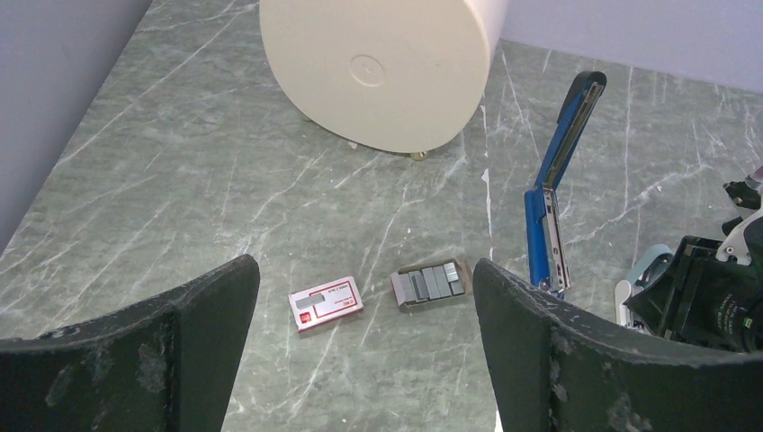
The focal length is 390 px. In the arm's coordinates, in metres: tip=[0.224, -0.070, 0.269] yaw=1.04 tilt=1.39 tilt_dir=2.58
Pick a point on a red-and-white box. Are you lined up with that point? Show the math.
Red-and-white box: pixel (326, 304)
Going straight down, the gripper lands at: (327, 363)
Offset right in the picture ≈ -0.006 m
Offset up in the picture ≈ 0.053 m
Picture right, in the arm's axes = (cos(yaw), sin(yaw)) = (cos(1.04), sin(1.04)) = (0.506, 0.862)
Picture up, in the arm's axes = (-sin(yaw), cos(yaw)) = (-0.862, 0.506)
Move = offset right · picture right + offset up · picture up = -0.006 · (0.506, 0.862) + 0.053 · (-0.862, 0.506) = (-0.049, 0.022) m
New position = tip + move = (0.224, -0.070) + (-0.049, 0.022) = (0.175, -0.048) m
Distance to move = √((-0.049)² + 0.022²) = 0.054 m
Lined up (within 0.02 m)? 0.054 ≥ 0.02, so no
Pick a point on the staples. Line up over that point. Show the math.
Staples: pixel (433, 283)
Going straight down, the gripper lands at: (327, 363)
Offset right in the picture ≈ 0.108 m
Offset up in the picture ≈ 0.085 m
Picture right, in the arm's axes = (cos(yaw), sin(yaw)) = (cos(1.04), sin(1.04)) = (0.506, 0.862)
Picture up, in the arm's axes = (-sin(yaw), cos(yaw)) = (-0.862, 0.506)
Move = offset right · picture right + offset up · picture up = 0.108 · (0.506, 0.862) + 0.085 · (-0.862, 0.506) = (-0.019, 0.136) m
New position = tip + move = (0.224, -0.070) + (-0.019, 0.136) = (0.205, 0.066) m
Distance to move = √((-0.019)² + 0.136²) = 0.137 m
Lined up to begin with (within 0.02 m)? 0.137 ≥ 0.02, so no
